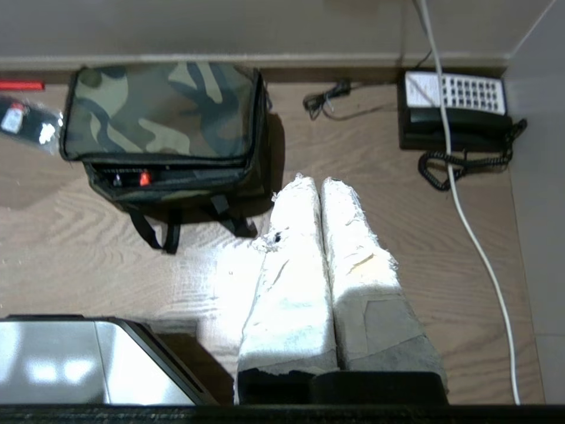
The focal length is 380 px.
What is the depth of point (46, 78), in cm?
83.9
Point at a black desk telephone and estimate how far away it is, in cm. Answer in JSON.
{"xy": [481, 124], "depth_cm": 71.9}
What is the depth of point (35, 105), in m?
0.838
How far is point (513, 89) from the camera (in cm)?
75.1
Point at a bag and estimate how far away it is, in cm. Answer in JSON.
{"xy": [164, 133], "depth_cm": 61.6}
